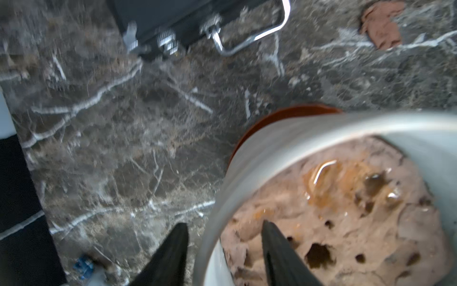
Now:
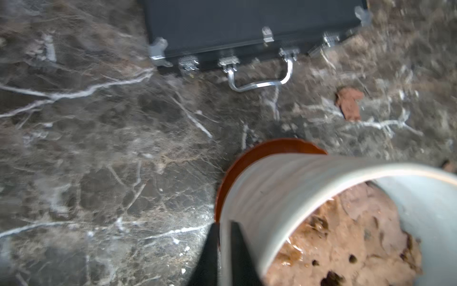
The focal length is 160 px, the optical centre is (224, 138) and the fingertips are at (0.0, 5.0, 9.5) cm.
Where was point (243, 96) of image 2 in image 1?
[238, 59]
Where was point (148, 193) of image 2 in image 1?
[168, 176]
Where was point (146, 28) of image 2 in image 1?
[115, 17]
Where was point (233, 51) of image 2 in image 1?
[211, 7]
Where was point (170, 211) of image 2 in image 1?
[189, 189]
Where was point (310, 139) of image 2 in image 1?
[328, 86]
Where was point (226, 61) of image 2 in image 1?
[206, 24]
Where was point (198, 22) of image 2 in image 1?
out of view
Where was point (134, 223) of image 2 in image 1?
[162, 203]
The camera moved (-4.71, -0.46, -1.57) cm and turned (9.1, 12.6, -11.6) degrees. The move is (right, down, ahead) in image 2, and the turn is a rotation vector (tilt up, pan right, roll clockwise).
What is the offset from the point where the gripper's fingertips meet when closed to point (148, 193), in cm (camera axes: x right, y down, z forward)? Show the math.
Same point in image 1: (168, 176)
Lens distortion: small
Corrected for the turn = (168, 176) rotated by (-9.1, -12.6, 11.6) degrees = (110, 192)
Parallax in x = 110 - 148 = -38 px
Pixels from centre = 110 - 224 = -114 px
Depth = (focal length × move right - pixels from centre × move ahead) / parallax = (160 × (-4.71) - (-114) × (-1.57)) / (-38) = (-753.6 - 178.98) / (-38) = -932.58 / (-38) = 24.5 cm
Right of the camera ≈ -11.6 cm
Down from the camera ≈ 7.9 cm
From the fingertips = (right, down, depth) - fingertips = (-11.6, 7.9, 24.5) - (0.0, 5.0, 9.5) = (-11.6, 2.9, 15.0) cm
Between the fingers? no
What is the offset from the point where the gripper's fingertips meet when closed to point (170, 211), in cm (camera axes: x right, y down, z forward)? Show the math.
Same point in image 1: (189, 189)
Lens distortion: small
Corrected for the turn = (189, 189) rotated by (-9.1, -12.6, 11.6) degrees = (132, 211)
Parallax in x = 132 - 170 = -38 px
Pixels from centre = 132 - 224 = -92 px
Depth = (focal length × move right - pixels from centre × move ahead) / parallax = (160 × (-4.71) - (-92) × (-1.57)) / (-38) = (-753.6 - 144.44) / (-38) = -898.04 / (-38) = 23.6 cm
Right of the camera ≈ -8.0 cm
Down from the camera ≈ 10.0 cm
From the fingertips = (right, down, depth) - fingertips = (-8.0, 10.0, 23.6) - (0.0, 5.0, 9.5) = (-8.0, 5.0, 14.1) cm
Between the fingers? no
